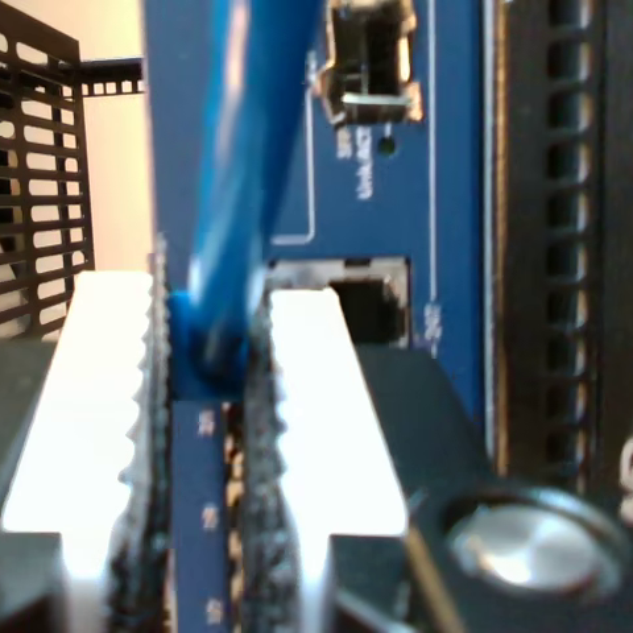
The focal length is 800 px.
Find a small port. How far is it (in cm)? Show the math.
Position in the image: (365, 86)
Edges: (326, 63), (410, 58)
Apparent size = sqrt((410 - 326)**2 + (63 - 58)**2) = 84 px
Physical size ~ 1.1 cm
Depth = focal length * physical size / apparent size = 800 * 1.1 / 84 = 10.5 cm
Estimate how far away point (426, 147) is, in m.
0.108
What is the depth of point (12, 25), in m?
0.436
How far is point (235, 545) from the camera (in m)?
0.127
